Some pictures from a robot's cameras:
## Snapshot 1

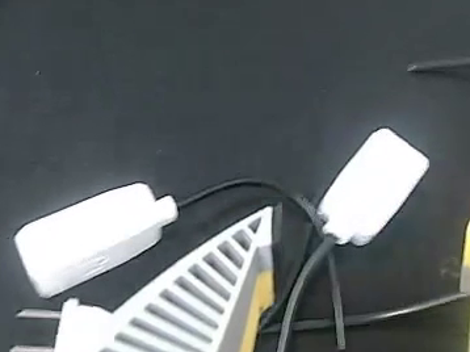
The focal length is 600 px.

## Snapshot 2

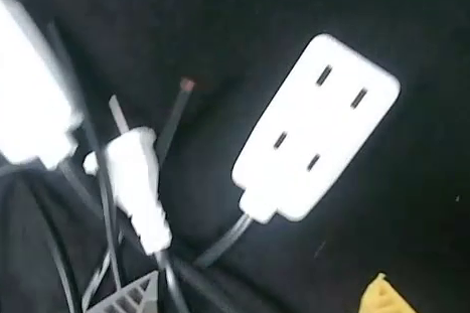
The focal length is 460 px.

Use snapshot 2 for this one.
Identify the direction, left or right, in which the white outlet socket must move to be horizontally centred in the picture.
Left
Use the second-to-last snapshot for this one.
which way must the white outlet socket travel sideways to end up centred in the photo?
Left
